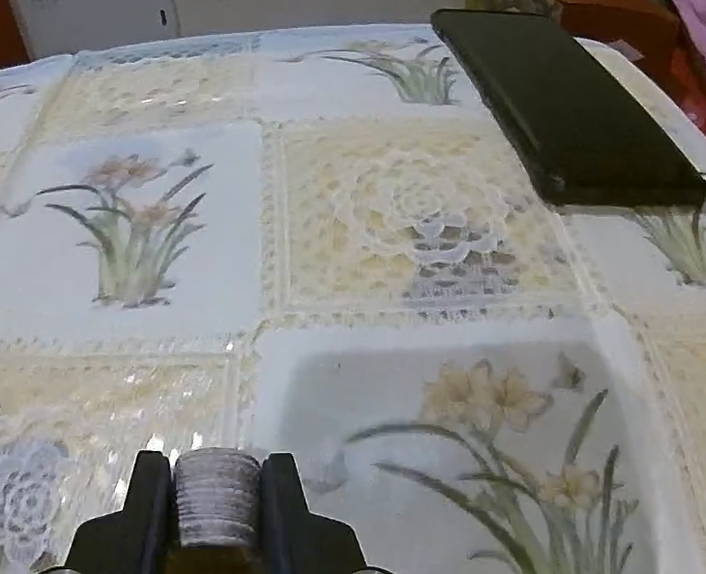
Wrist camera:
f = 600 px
So how far is the small grey ribbed roll near (217, 515) from the spot at pixel (68, 224)?
12.8 cm.

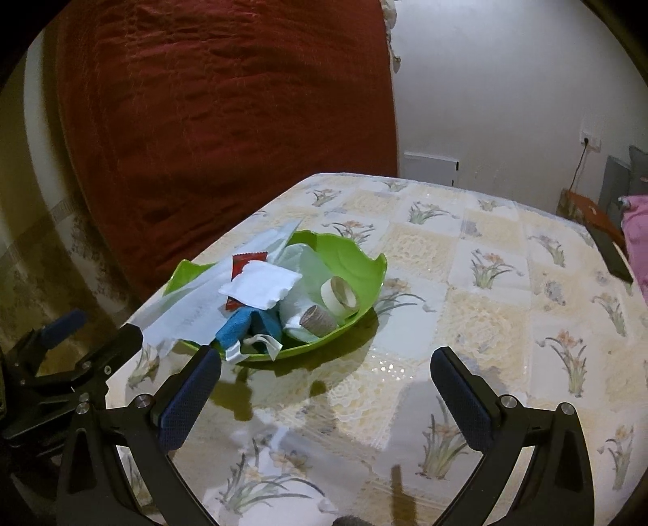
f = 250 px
So how far is the folded white cloth square near (261, 290) from the leaf-shaped green plastic bowl near (356, 259)?
11.0 cm.

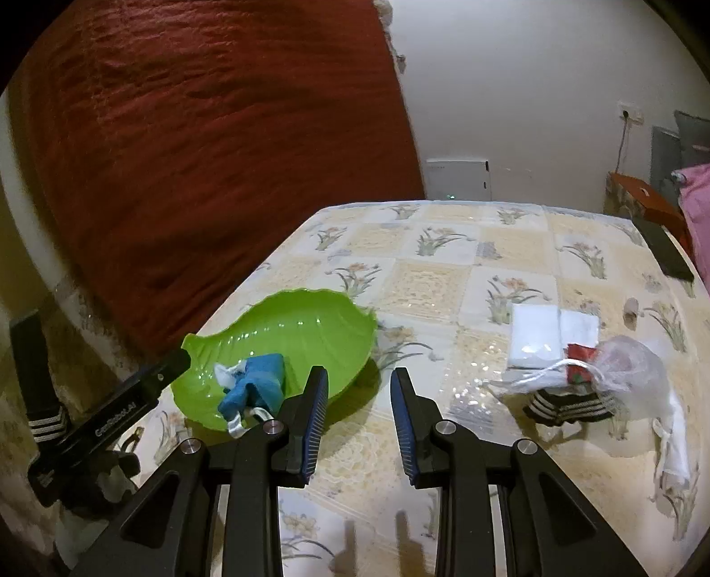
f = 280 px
So how far is the spot at pixel (416, 464) from the table near (446, 276)?
28.2 cm.

